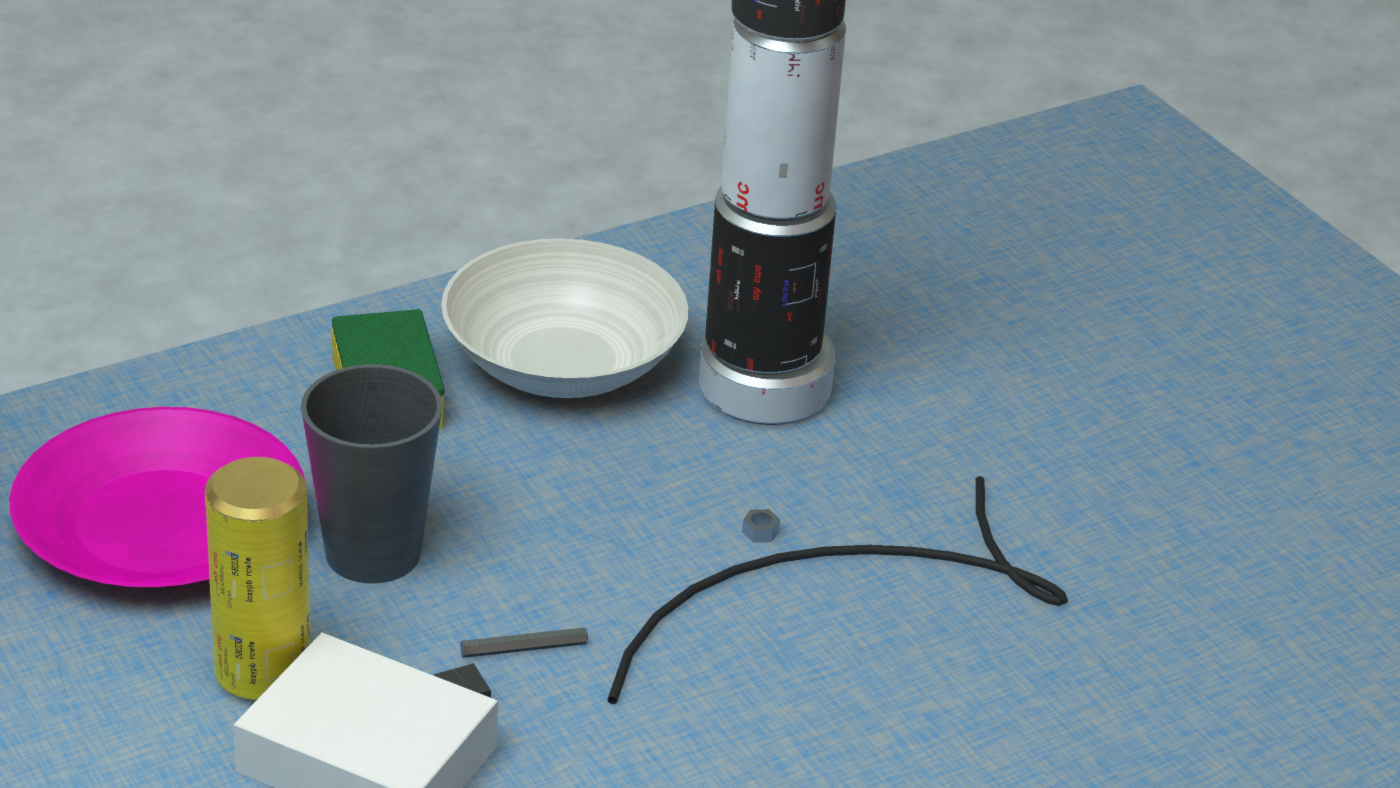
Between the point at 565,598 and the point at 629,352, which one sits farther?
the point at 629,352

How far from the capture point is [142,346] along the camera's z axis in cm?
309.5

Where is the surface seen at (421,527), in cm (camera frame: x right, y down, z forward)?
(-16.0, 7.7, 169.1)

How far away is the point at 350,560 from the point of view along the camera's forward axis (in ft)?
5.52

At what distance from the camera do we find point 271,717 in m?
1.55

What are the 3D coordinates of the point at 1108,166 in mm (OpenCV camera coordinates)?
(295, -164, 2119)

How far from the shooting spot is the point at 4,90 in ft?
11.48

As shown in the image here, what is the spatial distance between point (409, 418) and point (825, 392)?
0.29 meters

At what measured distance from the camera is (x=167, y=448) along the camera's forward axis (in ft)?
5.80

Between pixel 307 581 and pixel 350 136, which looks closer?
pixel 307 581

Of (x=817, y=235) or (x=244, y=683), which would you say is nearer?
(x=244, y=683)

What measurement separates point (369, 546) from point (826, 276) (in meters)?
0.34

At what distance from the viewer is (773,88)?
170.7 centimetres

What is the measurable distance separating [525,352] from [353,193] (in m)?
1.52

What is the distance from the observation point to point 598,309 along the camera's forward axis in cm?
191.4

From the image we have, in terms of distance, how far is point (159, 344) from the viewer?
309.9 cm

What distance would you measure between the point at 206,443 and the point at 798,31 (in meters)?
0.43
